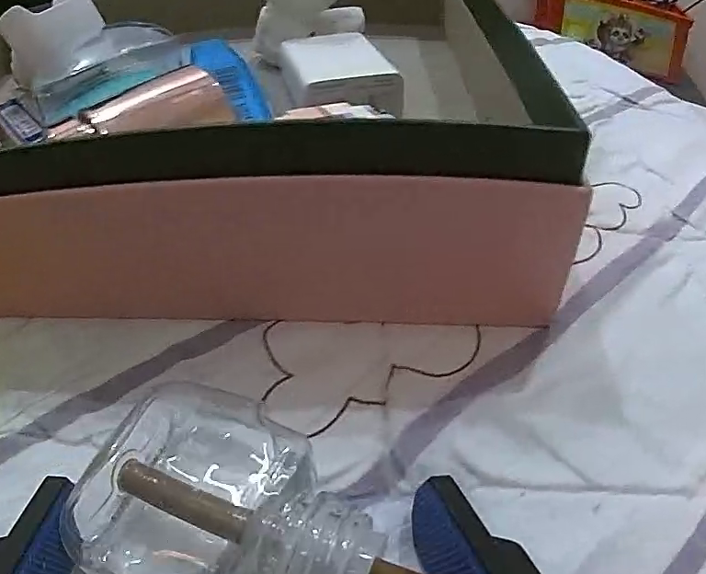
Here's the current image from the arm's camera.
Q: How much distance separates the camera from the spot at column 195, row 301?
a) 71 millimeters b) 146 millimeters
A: b
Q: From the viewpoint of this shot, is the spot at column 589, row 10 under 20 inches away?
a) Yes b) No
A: b
